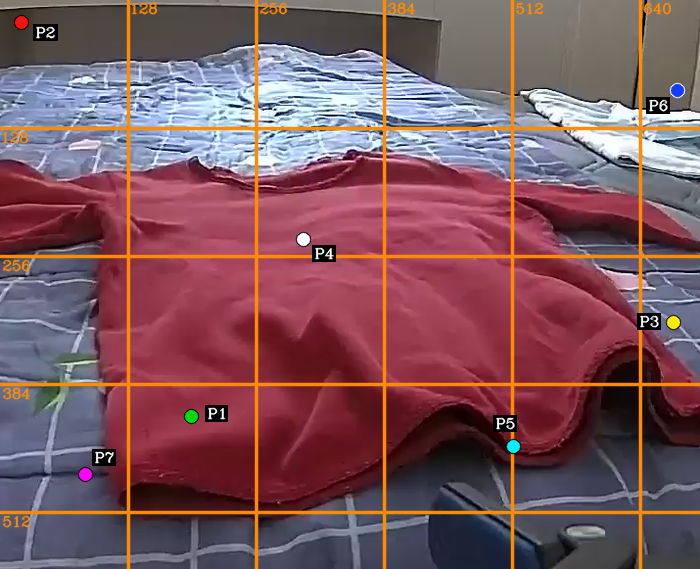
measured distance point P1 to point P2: 2165mm.
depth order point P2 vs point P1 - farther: Point P2.
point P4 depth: 576mm.
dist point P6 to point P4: 2320mm.
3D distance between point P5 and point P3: 244mm.
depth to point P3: 497mm.
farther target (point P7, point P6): Point P6.
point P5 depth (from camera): 323mm.
